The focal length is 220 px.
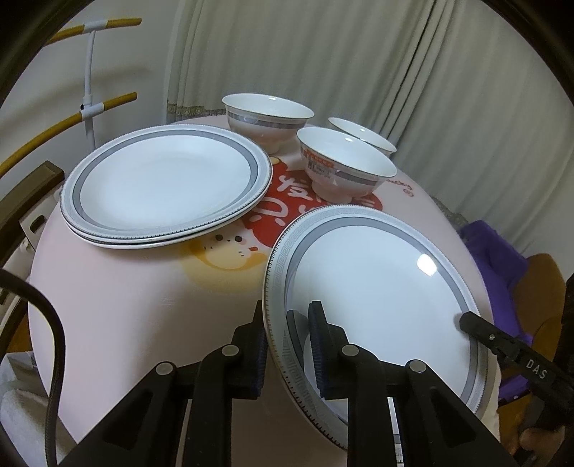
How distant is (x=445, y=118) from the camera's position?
832 mm

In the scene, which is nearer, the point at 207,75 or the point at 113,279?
the point at 113,279

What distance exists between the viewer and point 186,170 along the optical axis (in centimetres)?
25.1

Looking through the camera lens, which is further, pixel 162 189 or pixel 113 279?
pixel 162 189

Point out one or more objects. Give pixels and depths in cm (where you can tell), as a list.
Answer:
- round pink table (126,305): 14.4 cm
- white stand (90,108)
- large white plate (377,287): 17.5 cm

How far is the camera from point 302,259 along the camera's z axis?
0.157 meters

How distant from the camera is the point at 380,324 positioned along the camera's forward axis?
157mm

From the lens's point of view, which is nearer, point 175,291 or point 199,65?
point 175,291

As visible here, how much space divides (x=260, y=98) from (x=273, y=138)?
0.119m

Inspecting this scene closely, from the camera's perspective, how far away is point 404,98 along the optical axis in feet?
2.708

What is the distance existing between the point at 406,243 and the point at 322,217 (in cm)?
9.4

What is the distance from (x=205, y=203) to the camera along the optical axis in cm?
22.3

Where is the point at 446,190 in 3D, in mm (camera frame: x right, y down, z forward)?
(951, -340, 1089)

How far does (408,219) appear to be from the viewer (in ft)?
1.105

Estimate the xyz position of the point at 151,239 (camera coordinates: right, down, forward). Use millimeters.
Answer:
(-93, -5, 137)

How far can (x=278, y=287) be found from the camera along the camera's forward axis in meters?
0.124

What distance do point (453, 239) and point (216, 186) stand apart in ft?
1.355

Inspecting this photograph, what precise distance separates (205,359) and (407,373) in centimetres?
7.4
